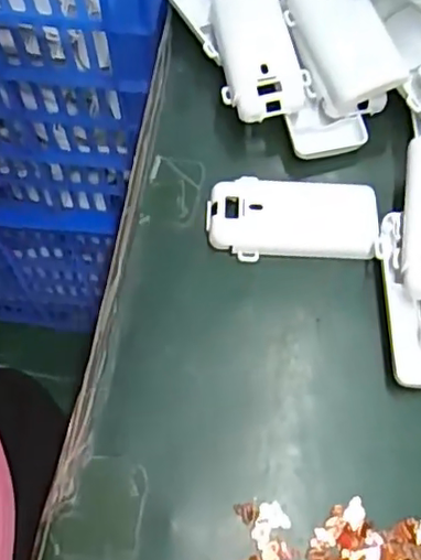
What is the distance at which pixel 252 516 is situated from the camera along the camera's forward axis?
325mm

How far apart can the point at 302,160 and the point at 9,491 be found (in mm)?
278

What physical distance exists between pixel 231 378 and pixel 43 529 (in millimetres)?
115

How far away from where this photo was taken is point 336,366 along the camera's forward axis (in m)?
0.357

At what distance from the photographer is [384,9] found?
0.404 metres

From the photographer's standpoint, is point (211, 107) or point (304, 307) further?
point (211, 107)

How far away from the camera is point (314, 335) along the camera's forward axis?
1.188ft

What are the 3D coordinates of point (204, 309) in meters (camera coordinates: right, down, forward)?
(-0.003, 0.015, 0.368)

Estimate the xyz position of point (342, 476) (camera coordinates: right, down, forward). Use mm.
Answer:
(63, 94, 335)

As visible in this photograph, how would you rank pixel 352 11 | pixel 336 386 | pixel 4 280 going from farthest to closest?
pixel 4 280
pixel 352 11
pixel 336 386

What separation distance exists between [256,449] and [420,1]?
0.867 feet

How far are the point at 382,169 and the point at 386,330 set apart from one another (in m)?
0.112

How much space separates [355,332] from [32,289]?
29.64 inches

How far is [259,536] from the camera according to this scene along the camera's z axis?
32.1 cm

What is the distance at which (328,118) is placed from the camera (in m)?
0.400

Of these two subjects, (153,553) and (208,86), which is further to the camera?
(208,86)

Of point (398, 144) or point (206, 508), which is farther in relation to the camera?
point (398, 144)

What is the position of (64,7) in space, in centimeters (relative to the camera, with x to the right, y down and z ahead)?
(-11.2, -20.9, 49.6)

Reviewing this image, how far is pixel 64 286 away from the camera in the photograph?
3.219 ft

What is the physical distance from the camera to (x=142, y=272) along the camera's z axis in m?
0.376

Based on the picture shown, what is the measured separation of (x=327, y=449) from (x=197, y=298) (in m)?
0.102

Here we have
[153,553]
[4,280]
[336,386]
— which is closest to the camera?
[153,553]

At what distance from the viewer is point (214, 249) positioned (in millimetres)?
377
